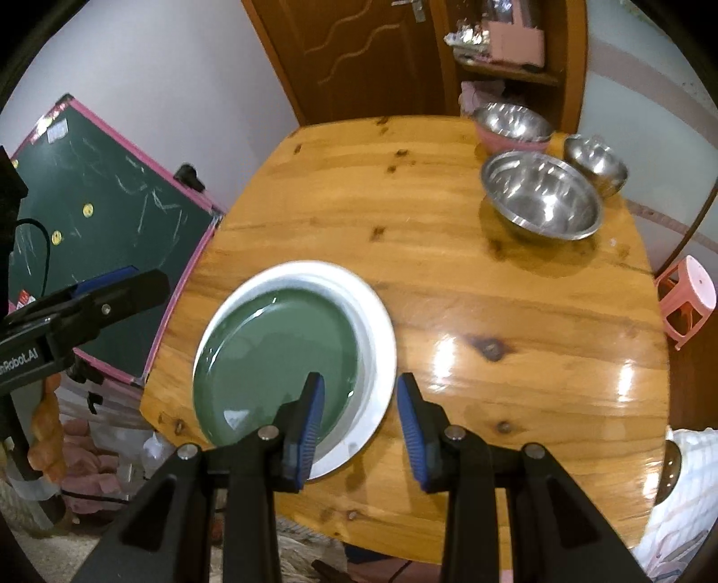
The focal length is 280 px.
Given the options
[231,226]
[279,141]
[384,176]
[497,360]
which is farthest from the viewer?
[279,141]

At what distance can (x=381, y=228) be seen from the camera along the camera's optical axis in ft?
1.049

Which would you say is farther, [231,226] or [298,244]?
[231,226]

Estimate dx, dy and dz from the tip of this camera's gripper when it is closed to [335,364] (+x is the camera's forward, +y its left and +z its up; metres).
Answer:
(0.098, 0.022, -0.011)

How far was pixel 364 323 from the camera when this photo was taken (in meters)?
0.248

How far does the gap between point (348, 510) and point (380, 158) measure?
18.28 inches

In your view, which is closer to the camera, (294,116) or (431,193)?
(431,193)

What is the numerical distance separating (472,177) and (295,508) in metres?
0.445

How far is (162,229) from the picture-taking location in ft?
1.764

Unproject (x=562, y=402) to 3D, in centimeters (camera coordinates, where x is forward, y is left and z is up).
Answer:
(18.4, -17.9, -8.3)

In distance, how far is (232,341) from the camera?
0.884 ft

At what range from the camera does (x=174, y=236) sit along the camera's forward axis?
0.566m

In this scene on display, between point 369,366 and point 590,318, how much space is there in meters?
0.232

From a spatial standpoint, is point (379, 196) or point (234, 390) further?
point (379, 196)

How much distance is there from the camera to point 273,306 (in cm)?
27.7

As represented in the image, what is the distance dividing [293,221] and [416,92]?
124.5 cm

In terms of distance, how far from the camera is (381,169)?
0.378 meters

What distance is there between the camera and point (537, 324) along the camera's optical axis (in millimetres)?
222

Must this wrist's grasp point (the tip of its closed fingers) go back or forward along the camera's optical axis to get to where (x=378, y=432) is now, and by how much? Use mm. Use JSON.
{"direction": "forward", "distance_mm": 88}

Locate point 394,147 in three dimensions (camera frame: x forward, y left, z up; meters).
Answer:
(0.401, -0.058, 0.270)

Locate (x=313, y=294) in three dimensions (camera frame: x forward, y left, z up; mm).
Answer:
(263, 45, 14)

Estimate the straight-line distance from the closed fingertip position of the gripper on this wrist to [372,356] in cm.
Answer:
10.3

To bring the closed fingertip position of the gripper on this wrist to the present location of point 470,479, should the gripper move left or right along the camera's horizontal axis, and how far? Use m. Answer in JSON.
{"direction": "right", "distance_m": 0.028}

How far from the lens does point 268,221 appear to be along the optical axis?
38.5 centimetres

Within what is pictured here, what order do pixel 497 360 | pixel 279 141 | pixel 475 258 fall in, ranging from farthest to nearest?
1. pixel 279 141
2. pixel 475 258
3. pixel 497 360

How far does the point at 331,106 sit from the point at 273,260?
1400mm

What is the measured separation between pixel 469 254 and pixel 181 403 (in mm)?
387
